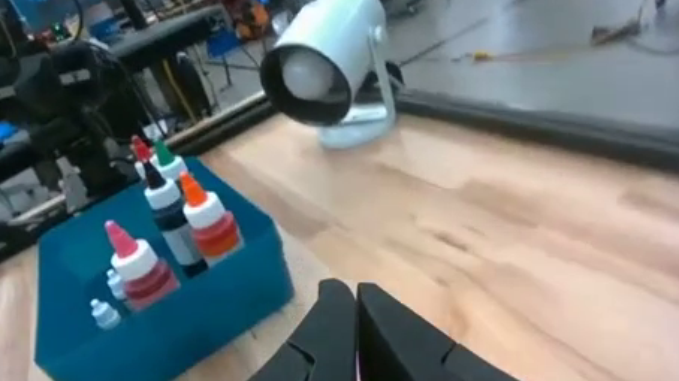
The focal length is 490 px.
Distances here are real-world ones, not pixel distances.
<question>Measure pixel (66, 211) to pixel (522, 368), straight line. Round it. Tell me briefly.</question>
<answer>~64cm</answer>
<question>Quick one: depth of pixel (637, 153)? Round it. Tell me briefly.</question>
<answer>Roughly 39cm.</answer>
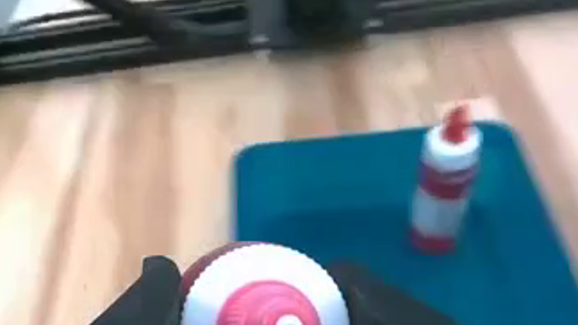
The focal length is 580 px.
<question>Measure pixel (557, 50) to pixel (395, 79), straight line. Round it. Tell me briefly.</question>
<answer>~14cm</answer>
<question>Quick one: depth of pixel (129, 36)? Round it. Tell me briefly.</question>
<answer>Roughly 61cm.</answer>
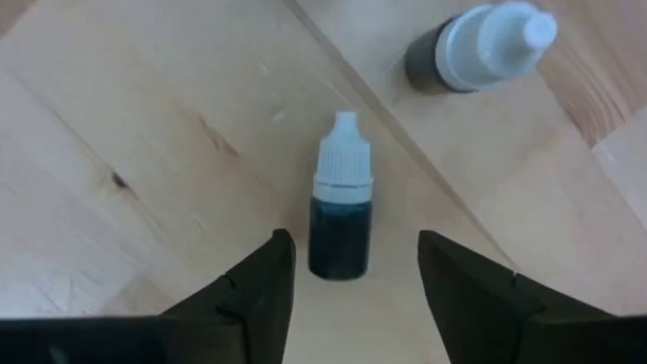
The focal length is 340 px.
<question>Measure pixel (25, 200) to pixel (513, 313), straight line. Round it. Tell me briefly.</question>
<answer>~14cm</answer>
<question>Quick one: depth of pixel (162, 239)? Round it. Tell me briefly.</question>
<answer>Roughly 11cm.</answer>
